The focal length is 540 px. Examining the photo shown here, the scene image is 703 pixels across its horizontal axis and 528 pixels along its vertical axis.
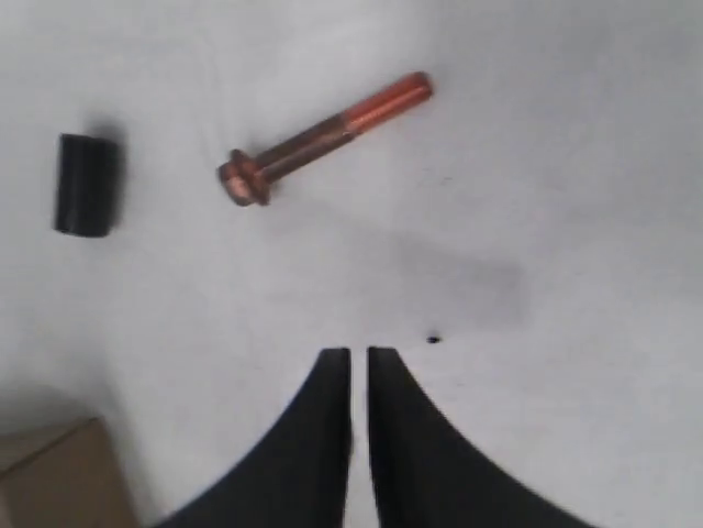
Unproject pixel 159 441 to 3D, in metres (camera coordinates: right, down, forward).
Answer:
(-0.075, 0.079, 0.214)

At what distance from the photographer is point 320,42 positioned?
184 mm

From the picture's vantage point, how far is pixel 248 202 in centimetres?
18.6

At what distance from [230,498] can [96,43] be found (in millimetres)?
183

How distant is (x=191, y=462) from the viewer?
0.699ft

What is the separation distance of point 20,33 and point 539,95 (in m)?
0.186

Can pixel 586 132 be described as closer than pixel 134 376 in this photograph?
Yes

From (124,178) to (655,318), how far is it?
189 millimetres

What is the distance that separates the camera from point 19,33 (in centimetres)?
20.1

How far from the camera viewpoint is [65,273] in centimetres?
21.2

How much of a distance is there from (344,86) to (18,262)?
146 millimetres

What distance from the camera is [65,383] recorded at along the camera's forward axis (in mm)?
219

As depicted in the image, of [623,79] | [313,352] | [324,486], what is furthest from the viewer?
[313,352]

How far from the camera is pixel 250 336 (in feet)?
0.661

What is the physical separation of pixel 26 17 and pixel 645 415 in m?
0.256

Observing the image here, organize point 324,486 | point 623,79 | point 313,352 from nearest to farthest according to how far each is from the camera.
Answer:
point 324,486 → point 623,79 → point 313,352

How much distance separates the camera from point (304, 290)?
0.641 ft

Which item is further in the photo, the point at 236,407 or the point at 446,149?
the point at 236,407

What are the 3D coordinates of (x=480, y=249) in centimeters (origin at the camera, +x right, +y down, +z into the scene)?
(4.3, 0.3, 18.3)

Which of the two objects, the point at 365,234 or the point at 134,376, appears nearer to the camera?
the point at 365,234

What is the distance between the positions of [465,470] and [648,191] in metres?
0.135

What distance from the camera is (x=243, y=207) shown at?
0.642ft

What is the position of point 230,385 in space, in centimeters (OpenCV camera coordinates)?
(-4.6, 5.5, 20.6)
